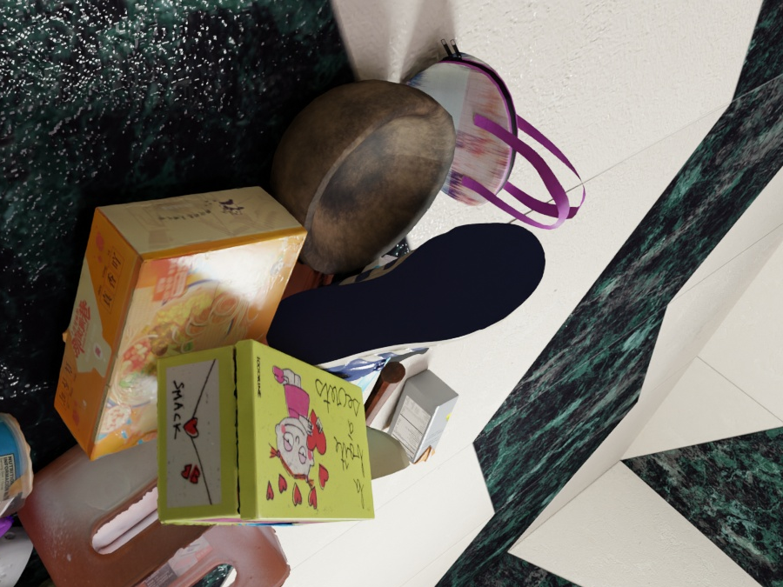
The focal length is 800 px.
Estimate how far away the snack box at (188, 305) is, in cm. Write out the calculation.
Endpoints: (154, 199), (154, 438)
Real size ≈ 18.1 cm
Apparent size = 438 - 199 = 239 px
Depth = focal length · real size / apparent size = 800 · 18.1 / 239 = 60.6 cm
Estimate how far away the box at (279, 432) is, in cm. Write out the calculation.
Endpoints: (156, 439), (368, 439)
Real size ≈ 16.3 cm
Apparent size = 368 - 156 = 212 px
Depth = focal length · real size / apparent size = 800 · 16.3 / 212 = 61.5 cm
